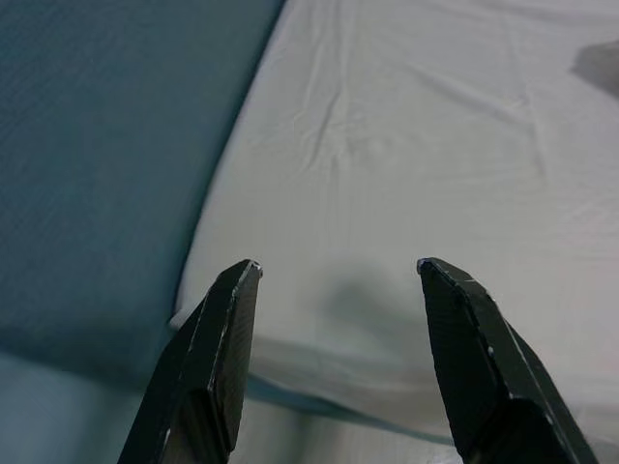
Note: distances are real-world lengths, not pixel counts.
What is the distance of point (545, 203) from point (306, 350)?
0.305 metres

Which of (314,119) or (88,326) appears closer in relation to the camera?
(88,326)

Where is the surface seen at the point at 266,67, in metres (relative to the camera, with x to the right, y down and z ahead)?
(-0.073, -0.258, 0.621)

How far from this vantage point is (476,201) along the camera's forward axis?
0.448m

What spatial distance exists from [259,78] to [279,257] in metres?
0.315

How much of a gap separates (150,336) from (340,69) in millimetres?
461

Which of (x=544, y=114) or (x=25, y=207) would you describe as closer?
(x=25, y=207)

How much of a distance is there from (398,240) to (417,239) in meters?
0.020

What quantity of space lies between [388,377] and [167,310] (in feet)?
0.871

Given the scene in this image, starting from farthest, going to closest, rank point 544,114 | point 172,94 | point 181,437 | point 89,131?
1. point 544,114
2. point 172,94
3. point 89,131
4. point 181,437

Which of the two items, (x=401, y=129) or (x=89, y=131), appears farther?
(x=401, y=129)

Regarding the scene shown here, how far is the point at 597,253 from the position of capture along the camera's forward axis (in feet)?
1.294

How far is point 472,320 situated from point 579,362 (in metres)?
0.347

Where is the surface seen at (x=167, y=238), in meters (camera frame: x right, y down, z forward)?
(-0.166, 0.008, 0.451)

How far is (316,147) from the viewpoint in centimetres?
51.8

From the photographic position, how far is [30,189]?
26.4 centimetres

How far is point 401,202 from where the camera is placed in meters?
0.458

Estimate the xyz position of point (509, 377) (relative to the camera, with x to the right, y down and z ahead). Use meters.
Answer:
(0.034, 0.026, 0.068)

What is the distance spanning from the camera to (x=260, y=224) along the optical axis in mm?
459

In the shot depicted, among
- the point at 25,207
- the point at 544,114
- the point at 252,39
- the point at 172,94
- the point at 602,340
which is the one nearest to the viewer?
the point at 25,207

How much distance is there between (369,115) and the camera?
21.38 inches

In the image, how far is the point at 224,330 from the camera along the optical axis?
0.079 meters

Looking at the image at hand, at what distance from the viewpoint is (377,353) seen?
0.373 meters
